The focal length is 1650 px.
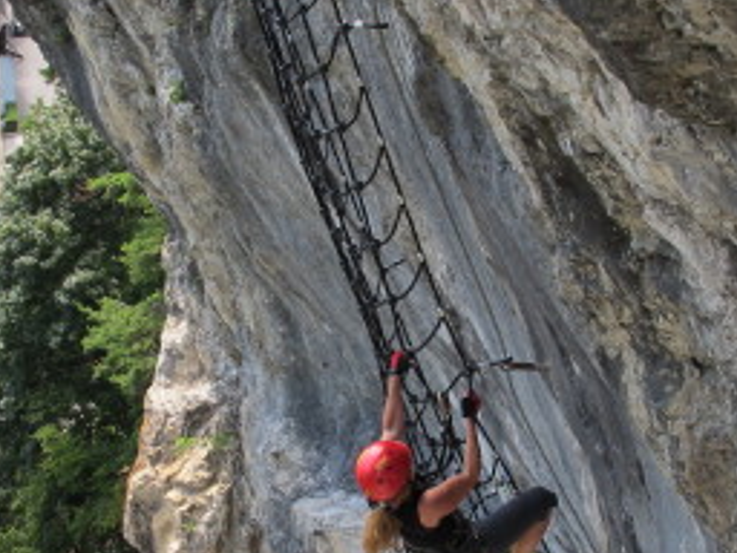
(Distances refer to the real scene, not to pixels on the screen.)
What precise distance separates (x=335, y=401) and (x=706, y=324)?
26.4 feet

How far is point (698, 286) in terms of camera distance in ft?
19.8

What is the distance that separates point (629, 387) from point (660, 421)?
9.6 inches

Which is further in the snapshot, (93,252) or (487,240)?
(93,252)

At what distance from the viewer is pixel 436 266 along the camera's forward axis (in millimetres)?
8829

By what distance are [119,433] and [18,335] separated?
2013 mm

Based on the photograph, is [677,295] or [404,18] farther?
[404,18]

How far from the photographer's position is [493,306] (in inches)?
324

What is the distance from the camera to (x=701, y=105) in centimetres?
496

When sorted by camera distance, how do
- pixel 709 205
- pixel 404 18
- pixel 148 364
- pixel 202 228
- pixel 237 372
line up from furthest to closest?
1. pixel 148 364
2. pixel 237 372
3. pixel 202 228
4. pixel 404 18
5. pixel 709 205

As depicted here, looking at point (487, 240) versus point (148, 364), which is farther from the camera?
point (148, 364)

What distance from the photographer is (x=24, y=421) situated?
23.4 metres

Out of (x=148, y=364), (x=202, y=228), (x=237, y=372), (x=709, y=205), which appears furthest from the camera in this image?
(x=148, y=364)

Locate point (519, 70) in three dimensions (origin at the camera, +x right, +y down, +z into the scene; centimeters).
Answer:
(53, -71, 584)

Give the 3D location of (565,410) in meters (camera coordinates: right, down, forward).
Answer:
(0.96, 0.65, 8.01)

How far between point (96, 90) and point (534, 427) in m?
7.18

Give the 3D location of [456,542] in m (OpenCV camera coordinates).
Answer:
(0.40, 1.21, 7.45)

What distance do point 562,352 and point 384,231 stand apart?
230 centimetres

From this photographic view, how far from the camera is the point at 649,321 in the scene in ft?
21.4

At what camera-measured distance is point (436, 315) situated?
9576 millimetres

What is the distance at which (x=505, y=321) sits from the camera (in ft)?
26.7

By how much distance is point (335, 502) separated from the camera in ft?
44.9

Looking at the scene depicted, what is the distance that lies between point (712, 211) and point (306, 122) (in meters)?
3.29
